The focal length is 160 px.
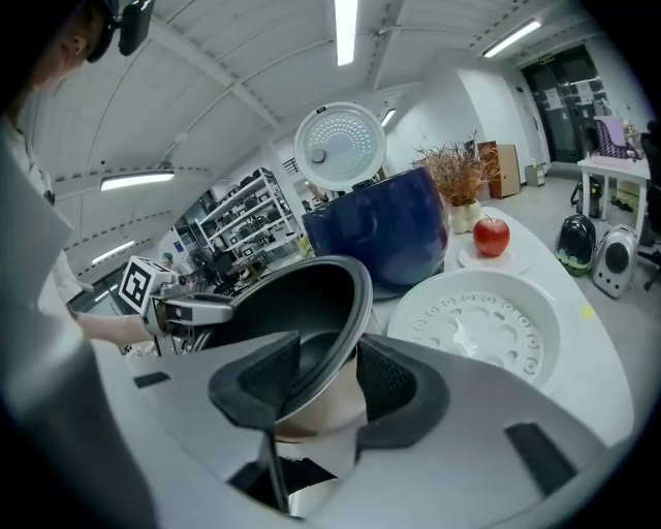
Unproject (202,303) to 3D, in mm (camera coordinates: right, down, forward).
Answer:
(-171, 60, 172)

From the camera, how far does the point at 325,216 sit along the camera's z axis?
226mm

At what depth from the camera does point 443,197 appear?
0.345m

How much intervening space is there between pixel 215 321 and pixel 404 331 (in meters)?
0.259

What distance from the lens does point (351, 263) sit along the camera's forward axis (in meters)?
0.142

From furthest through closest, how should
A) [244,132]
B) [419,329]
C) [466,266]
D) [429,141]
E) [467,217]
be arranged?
[429,141] → [244,132] → [467,217] → [466,266] → [419,329]

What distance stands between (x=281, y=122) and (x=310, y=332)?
369.0 centimetres

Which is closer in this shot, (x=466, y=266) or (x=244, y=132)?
(x=466, y=266)

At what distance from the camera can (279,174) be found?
2.912 metres

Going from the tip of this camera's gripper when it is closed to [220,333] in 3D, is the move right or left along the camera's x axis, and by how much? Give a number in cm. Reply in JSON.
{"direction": "left", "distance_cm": 14.7}

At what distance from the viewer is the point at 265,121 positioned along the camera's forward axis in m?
2.244

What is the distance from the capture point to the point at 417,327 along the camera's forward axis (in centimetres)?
20.0

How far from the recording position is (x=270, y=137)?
2565 millimetres

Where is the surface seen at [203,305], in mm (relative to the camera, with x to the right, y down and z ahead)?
(-164, 61, 167)

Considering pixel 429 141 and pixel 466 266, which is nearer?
pixel 466 266

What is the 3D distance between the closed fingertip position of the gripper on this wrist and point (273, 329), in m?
0.139

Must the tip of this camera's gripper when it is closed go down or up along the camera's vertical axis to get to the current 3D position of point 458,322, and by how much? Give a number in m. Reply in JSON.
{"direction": "down", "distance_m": 0.038}

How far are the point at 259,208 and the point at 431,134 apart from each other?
4184 millimetres

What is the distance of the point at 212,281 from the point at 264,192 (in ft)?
9.143

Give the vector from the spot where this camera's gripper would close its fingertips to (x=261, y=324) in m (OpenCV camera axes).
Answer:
(-0.095, 0.046, 0.107)

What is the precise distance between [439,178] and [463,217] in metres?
0.125

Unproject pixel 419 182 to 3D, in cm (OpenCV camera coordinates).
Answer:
(12.6, -10.8, 18.8)

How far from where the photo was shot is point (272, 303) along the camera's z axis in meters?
0.206

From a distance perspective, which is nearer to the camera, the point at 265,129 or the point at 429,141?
the point at 265,129

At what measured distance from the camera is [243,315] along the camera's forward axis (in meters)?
0.204

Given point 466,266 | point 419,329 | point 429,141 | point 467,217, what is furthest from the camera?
point 429,141

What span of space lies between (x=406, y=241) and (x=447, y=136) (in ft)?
13.039
